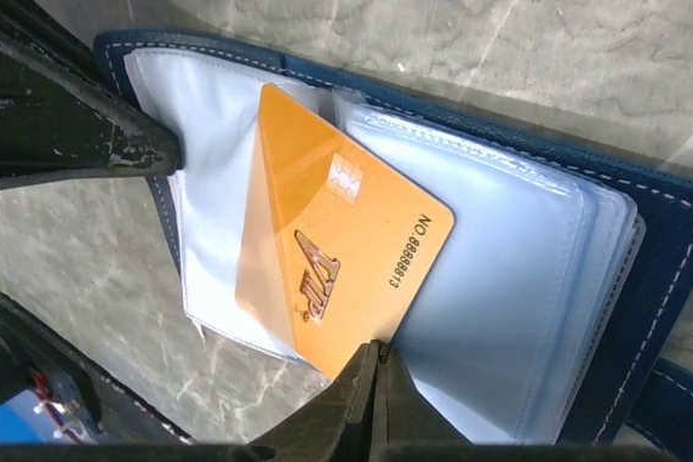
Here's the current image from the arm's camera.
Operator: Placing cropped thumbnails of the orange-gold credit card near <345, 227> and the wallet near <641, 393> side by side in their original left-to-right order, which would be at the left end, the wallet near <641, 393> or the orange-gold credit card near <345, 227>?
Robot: the orange-gold credit card
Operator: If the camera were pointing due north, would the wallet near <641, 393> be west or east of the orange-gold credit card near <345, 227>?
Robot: east
